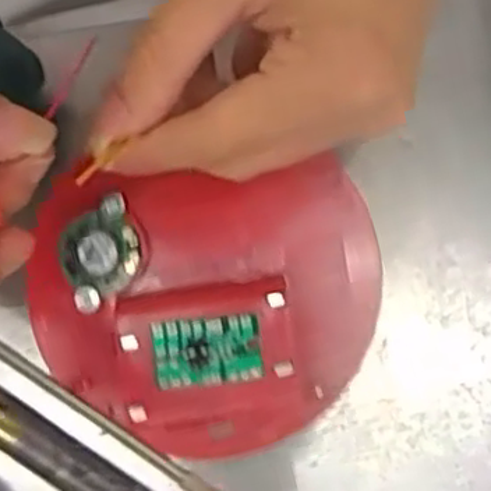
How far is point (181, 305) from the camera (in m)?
0.285
